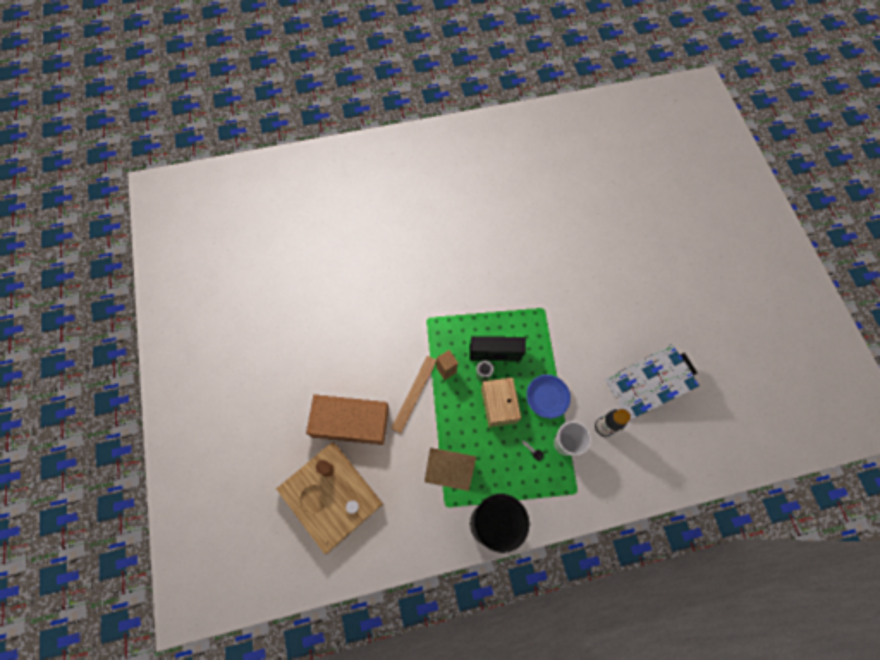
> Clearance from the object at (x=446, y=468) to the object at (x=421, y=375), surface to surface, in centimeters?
7.3
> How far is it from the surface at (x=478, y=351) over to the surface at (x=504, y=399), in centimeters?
11.5
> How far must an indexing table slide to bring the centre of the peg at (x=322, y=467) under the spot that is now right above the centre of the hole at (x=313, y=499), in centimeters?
6.1
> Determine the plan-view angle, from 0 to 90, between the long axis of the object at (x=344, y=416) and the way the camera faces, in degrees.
87
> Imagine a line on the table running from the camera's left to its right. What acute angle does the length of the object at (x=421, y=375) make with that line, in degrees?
65
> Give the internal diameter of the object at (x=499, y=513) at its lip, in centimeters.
9.5
